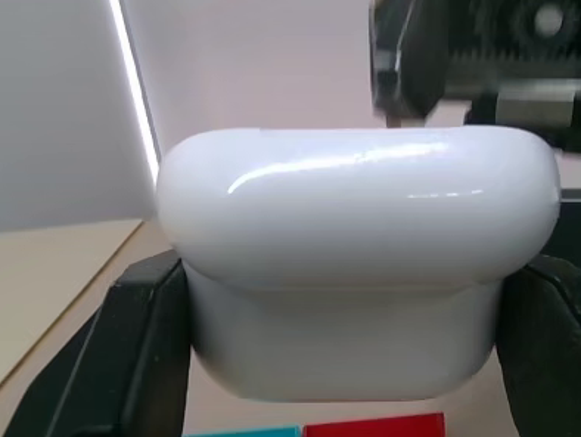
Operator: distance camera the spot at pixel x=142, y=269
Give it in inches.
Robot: Approximately 3.5 in.
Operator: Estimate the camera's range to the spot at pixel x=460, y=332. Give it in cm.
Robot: Roughly 8.7 cm from the viewpoint.
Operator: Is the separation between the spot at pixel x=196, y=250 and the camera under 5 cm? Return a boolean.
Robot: false
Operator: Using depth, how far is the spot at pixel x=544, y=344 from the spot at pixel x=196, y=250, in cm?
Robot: Approximately 4.9 cm.
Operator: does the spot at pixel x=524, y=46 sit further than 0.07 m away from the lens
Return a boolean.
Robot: true
